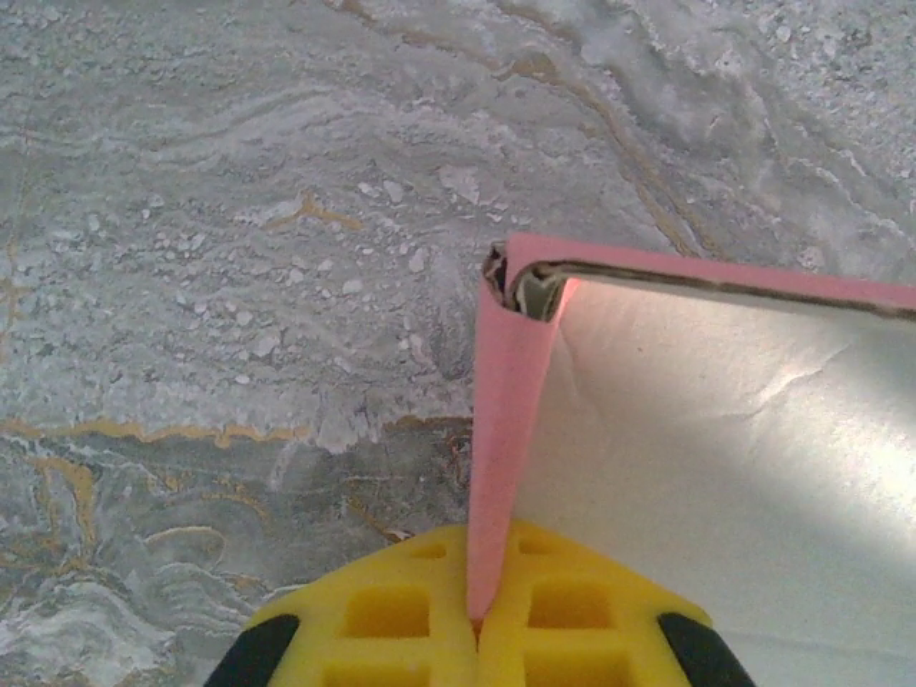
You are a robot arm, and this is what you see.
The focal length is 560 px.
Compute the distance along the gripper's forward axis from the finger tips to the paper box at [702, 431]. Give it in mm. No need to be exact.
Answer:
34 mm
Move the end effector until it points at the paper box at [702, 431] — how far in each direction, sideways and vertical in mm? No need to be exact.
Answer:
50 mm to the right and 2 mm up
